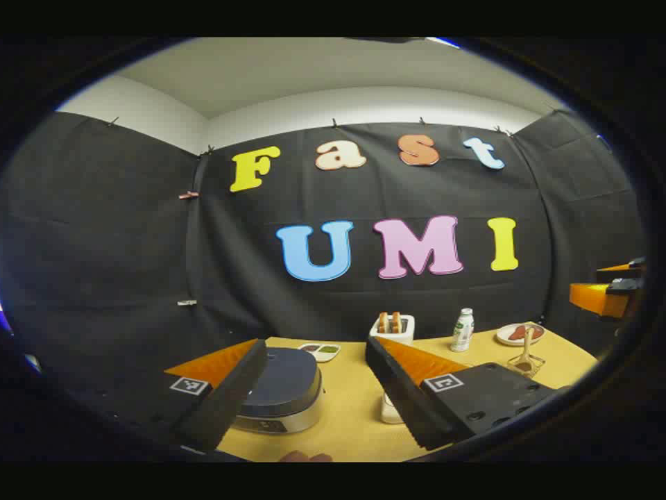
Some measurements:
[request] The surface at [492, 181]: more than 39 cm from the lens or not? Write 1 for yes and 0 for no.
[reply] 1
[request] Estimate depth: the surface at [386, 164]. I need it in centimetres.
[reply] 95.0 cm
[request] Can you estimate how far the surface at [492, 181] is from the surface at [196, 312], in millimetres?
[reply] 1714 mm
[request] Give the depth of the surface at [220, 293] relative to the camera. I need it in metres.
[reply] 1.011 m
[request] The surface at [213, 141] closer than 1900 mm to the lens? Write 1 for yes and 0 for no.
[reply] 1
